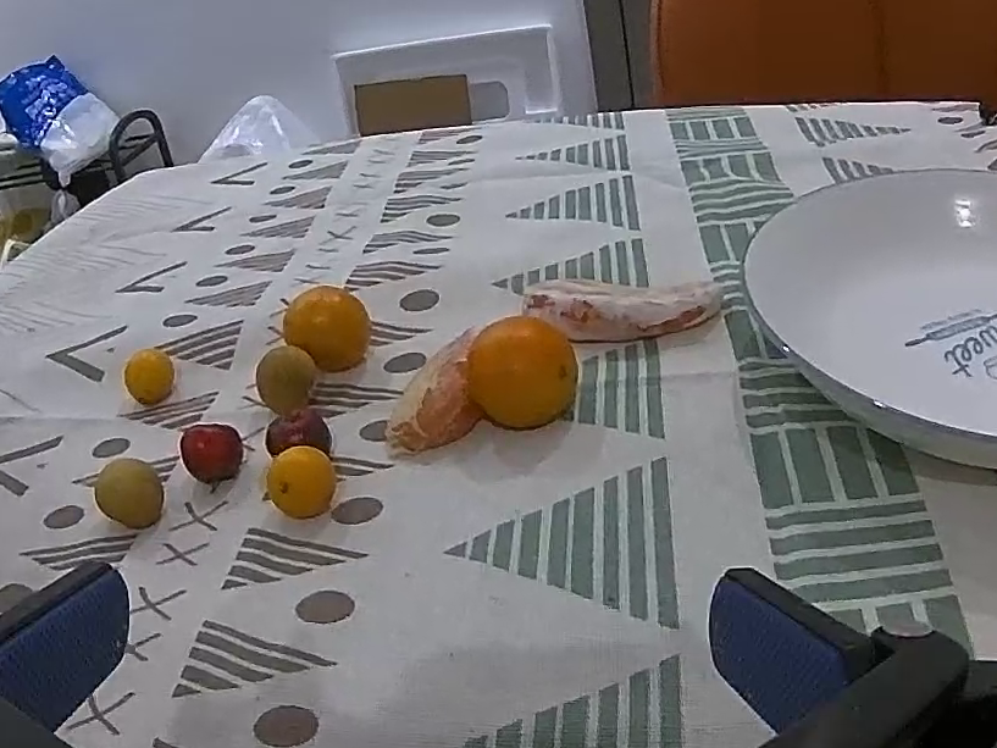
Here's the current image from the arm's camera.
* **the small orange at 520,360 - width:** 0.041 m
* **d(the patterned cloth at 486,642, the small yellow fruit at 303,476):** 0.094 m
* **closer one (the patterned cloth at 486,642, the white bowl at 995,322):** The patterned cloth
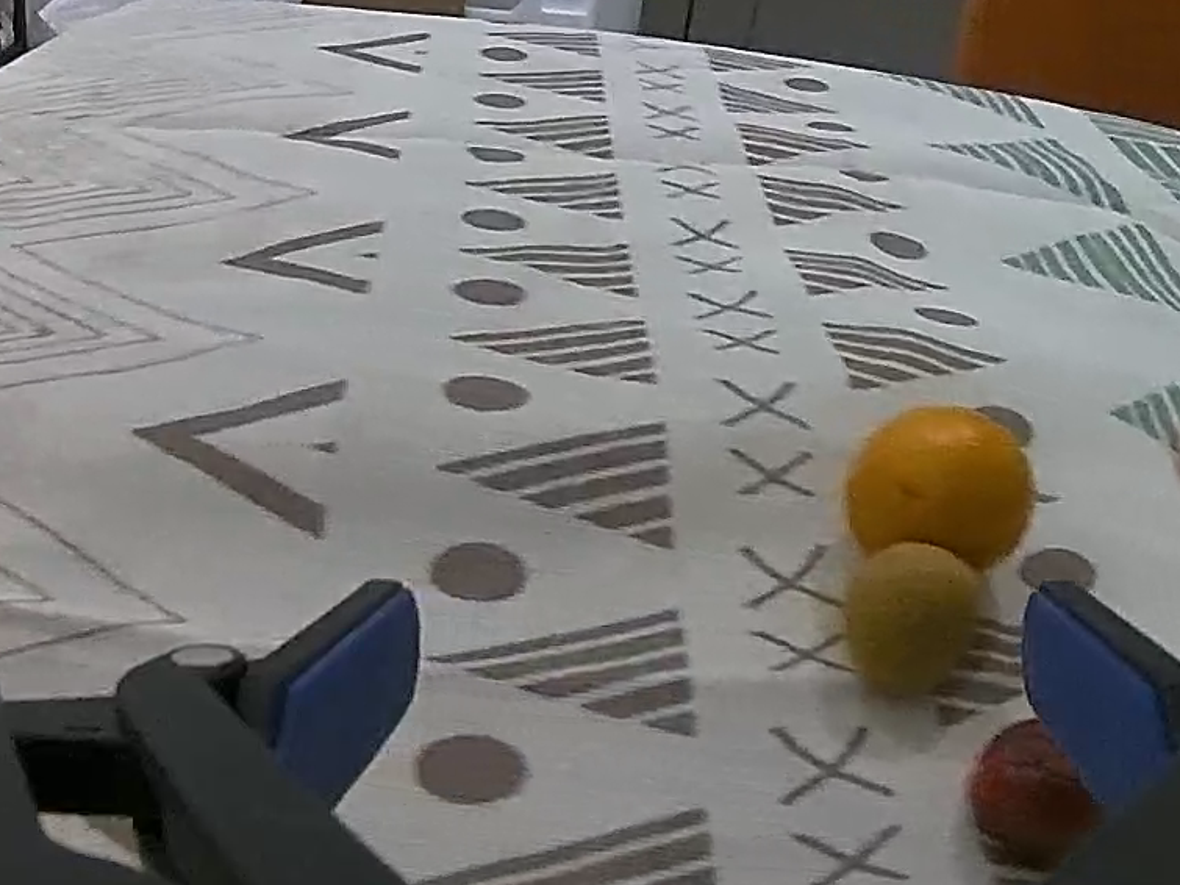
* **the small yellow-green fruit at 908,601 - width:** 0.025 m
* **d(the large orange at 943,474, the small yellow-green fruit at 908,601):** 0.029 m
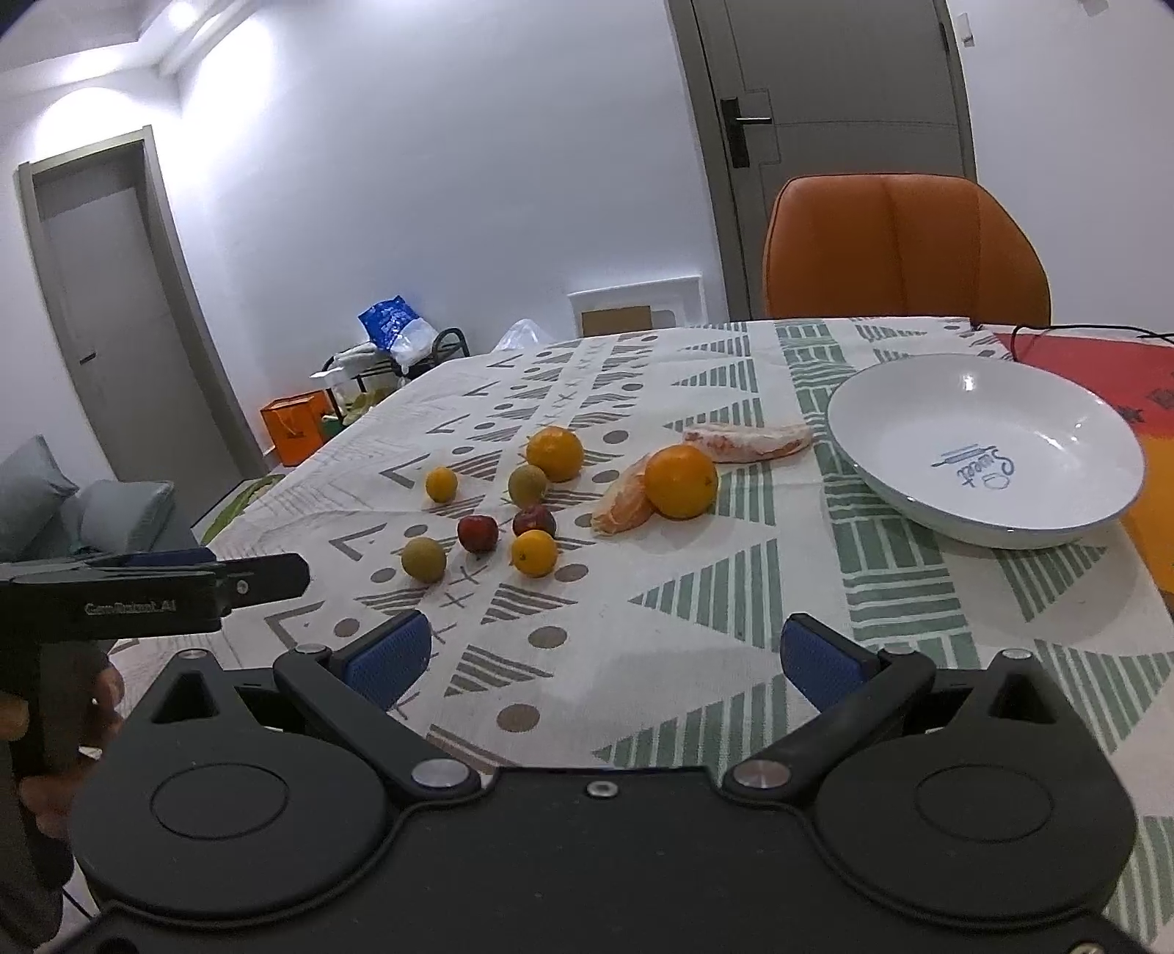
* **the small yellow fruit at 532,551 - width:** 0.025 m
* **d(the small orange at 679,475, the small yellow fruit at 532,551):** 0.089 m
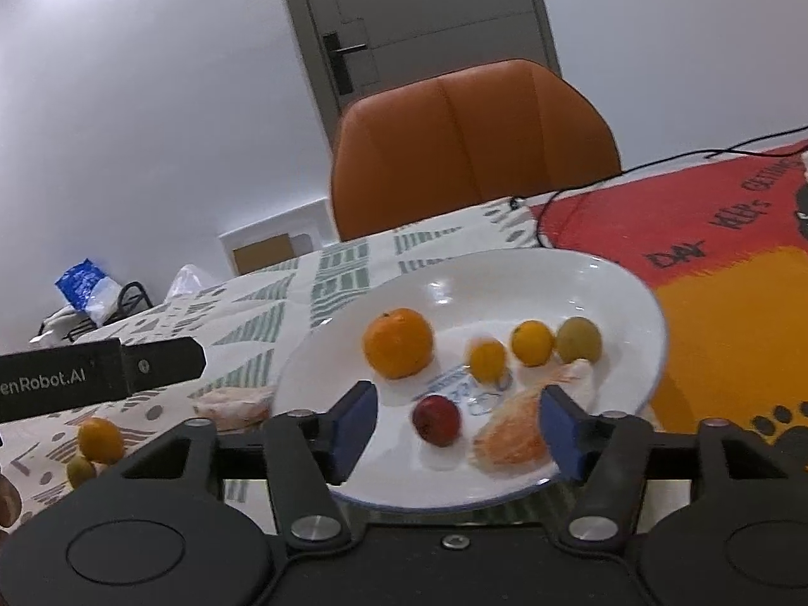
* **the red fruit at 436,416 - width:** 0.025 m
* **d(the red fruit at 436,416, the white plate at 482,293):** 0.117 m
